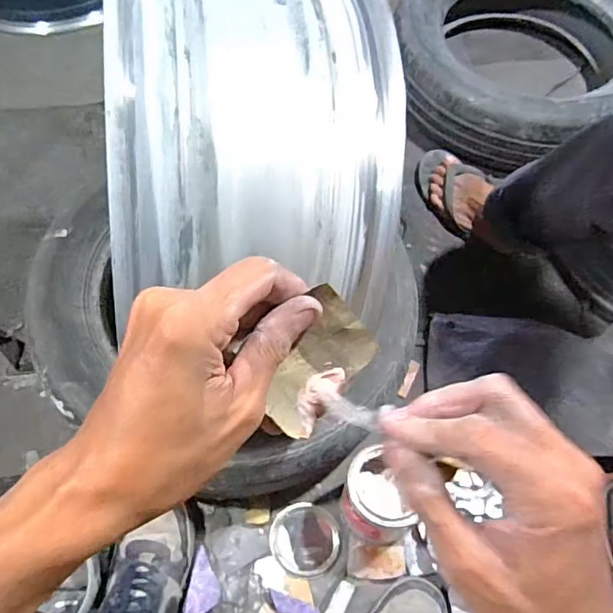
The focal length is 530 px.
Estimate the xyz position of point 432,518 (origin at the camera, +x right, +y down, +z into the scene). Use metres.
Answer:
(0.058, 0.099, 0.243)

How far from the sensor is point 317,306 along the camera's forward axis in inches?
10.07

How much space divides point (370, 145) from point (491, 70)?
97.0 cm

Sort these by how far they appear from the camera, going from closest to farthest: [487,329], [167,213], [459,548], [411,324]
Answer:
1. [459,548]
2. [167,213]
3. [411,324]
4. [487,329]

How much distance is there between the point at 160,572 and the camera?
2.008 feet

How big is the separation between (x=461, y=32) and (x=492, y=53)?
92 mm

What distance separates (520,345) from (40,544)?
743 millimetres

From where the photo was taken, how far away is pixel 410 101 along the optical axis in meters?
1.008

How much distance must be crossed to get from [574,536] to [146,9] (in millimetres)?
419

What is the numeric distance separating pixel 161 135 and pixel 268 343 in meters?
0.208

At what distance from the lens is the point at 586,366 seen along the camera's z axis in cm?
77.2

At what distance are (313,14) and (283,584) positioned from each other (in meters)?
0.658

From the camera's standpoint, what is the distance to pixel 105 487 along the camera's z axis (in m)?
0.199

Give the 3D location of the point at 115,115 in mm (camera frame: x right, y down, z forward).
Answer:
(-126, -125, 349)

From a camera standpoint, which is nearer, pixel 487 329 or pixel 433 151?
pixel 487 329

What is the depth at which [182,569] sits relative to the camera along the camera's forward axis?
2.099ft

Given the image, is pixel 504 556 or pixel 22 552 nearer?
pixel 22 552

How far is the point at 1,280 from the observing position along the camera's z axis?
880 millimetres

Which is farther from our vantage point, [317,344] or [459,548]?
[317,344]

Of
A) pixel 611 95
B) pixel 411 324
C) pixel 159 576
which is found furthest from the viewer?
pixel 611 95

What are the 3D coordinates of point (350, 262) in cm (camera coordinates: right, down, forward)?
(3.5, -3.5, 43.5)

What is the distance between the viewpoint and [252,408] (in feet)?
0.751

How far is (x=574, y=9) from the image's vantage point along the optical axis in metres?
1.120
